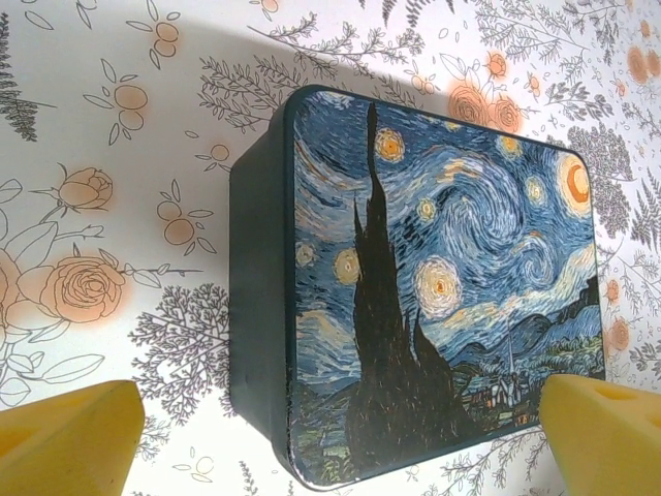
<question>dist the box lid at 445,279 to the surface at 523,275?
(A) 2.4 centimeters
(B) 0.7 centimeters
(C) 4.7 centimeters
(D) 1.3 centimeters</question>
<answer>(C) 4.7 centimeters</answer>
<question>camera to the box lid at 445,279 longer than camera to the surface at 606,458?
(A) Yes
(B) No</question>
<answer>(A) Yes</answer>
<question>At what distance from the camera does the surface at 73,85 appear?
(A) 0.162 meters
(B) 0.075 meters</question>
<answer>(A) 0.162 meters</answer>
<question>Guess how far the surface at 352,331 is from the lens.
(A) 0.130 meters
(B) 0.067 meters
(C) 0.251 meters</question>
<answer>(A) 0.130 meters</answer>
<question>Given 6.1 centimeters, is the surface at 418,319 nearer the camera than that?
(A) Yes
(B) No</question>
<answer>(B) No</answer>
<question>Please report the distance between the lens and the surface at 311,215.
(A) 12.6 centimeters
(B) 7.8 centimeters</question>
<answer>(A) 12.6 centimeters</answer>
